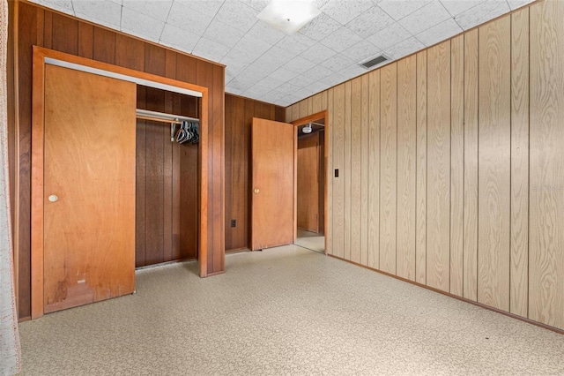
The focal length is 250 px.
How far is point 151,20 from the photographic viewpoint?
223 centimetres

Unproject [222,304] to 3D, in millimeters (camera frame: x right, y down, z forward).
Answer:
(-540, 1060, 2250)

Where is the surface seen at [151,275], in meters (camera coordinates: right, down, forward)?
(-1.56, 1.04, 2.95)

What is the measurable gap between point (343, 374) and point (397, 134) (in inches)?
97.5

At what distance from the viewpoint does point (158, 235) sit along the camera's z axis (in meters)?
3.31

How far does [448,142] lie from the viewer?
247 centimetres

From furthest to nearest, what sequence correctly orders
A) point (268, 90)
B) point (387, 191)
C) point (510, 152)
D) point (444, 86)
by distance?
1. point (268, 90)
2. point (387, 191)
3. point (444, 86)
4. point (510, 152)

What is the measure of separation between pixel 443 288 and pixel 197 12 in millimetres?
3468

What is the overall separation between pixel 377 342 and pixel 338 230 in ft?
6.52

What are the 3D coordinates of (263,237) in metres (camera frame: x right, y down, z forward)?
(-0.32, 0.84, 4.18)

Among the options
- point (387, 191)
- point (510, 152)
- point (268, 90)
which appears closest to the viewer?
point (510, 152)

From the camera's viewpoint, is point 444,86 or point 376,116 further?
point 376,116

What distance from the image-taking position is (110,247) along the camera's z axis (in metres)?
2.37

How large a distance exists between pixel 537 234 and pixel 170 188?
3838mm

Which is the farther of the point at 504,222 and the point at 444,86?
the point at 444,86

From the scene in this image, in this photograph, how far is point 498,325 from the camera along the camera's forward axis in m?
1.96

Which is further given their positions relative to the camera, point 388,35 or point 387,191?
point 387,191

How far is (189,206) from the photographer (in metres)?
3.54

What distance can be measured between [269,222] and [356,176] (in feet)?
5.48

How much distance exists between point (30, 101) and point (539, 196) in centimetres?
414

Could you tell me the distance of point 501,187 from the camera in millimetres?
2129

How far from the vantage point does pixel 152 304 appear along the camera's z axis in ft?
7.36

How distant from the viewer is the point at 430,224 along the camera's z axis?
262 centimetres
